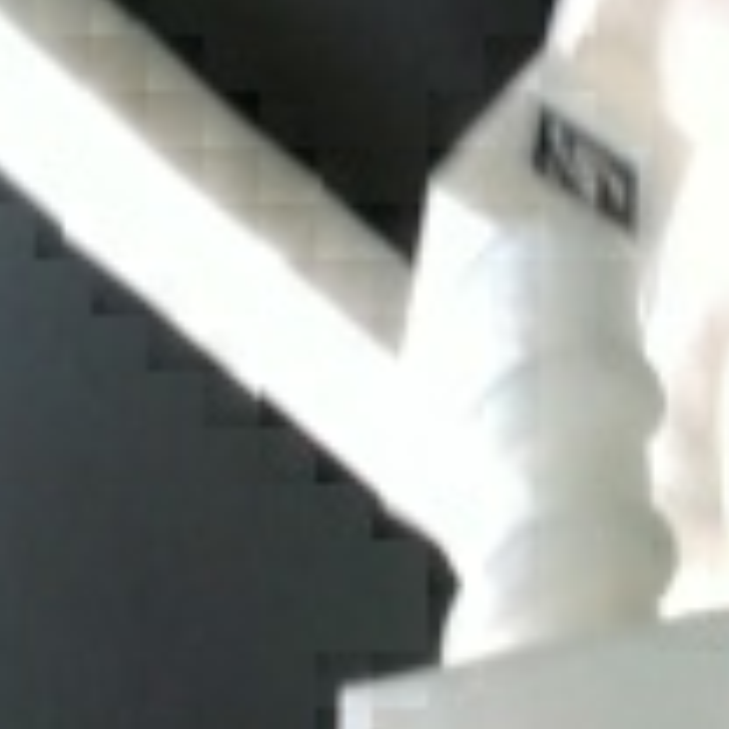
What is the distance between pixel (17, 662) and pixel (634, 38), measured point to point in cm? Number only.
21.8
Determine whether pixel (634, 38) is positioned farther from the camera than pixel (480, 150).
Yes.
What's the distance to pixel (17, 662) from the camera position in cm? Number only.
34.8
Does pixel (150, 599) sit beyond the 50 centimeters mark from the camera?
No.
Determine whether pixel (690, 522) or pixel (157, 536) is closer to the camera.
pixel (690, 522)
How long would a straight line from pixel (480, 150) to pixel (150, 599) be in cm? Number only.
17.4
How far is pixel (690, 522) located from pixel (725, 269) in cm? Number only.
3.7
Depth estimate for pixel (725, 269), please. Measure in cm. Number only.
25.5
